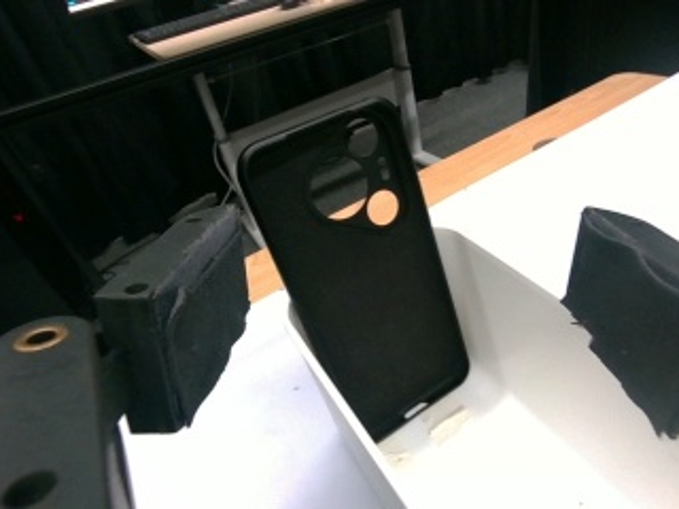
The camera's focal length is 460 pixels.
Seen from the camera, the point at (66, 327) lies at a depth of 3 inches.
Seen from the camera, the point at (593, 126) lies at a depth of 19 inches.
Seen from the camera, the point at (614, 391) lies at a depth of 7 inches.
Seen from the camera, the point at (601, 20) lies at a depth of 49 inches.
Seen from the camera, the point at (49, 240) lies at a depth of 50 inches.
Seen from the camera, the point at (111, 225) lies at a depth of 74 inches.
